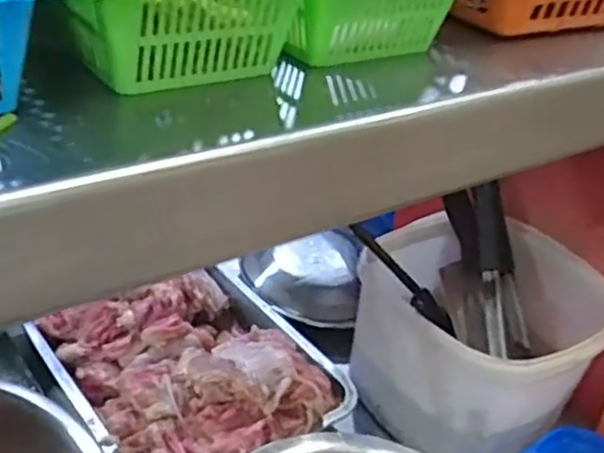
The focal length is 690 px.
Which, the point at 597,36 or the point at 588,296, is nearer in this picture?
the point at 597,36

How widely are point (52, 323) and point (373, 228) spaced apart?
48.4cm

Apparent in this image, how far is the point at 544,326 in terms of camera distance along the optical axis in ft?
2.556

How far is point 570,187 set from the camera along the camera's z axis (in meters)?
0.749

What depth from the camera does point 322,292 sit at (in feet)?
2.919

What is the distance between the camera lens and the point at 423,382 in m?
0.659

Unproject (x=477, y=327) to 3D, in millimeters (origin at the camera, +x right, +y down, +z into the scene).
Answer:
(187, 109, 769)

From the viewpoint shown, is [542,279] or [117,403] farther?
[542,279]

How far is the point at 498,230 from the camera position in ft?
2.567

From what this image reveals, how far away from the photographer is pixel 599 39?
460 mm

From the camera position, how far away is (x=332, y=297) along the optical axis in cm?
88.7

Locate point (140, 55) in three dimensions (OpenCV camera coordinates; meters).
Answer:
(-0.065, -0.069, 0.272)

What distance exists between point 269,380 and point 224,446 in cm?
8.2

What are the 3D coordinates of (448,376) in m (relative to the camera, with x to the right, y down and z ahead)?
(0.130, 0.135, 0.636)

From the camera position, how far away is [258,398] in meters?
0.653

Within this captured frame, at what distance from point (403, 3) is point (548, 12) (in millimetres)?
114

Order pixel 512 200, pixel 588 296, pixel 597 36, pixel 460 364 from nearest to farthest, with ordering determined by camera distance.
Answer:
pixel 597 36 < pixel 460 364 < pixel 588 296 < pixel 512 200

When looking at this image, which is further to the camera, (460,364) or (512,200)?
(512,200)

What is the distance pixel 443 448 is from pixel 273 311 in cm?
25.1

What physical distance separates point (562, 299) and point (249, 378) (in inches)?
13.59

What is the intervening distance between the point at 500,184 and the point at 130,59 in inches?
23.81

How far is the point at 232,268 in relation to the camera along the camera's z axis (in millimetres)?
905

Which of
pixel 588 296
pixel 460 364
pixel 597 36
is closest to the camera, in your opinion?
pixel 597 36
